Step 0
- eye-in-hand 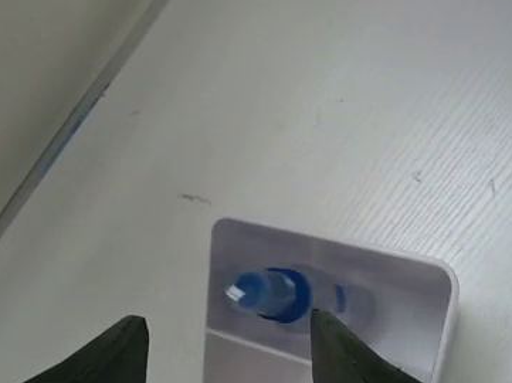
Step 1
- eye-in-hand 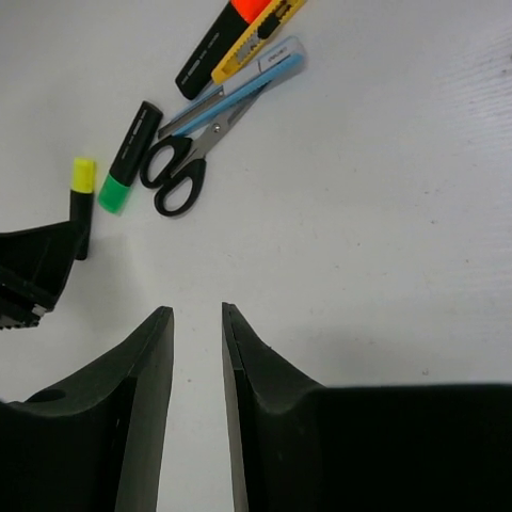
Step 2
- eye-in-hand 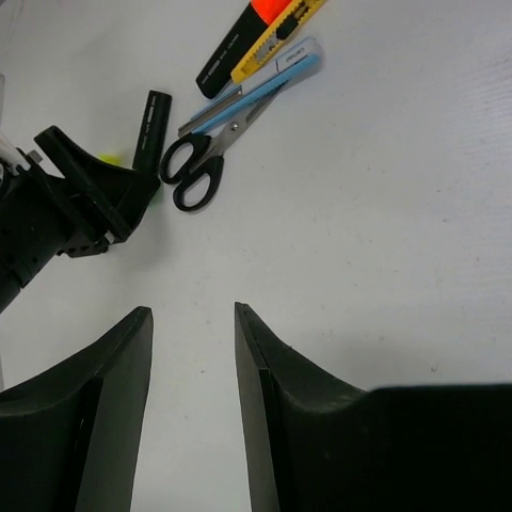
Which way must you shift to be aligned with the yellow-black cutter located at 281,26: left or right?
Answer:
right
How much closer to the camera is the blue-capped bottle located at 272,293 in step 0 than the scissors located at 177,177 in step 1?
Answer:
13.6 cm
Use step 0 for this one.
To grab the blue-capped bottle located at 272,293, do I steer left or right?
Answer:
right
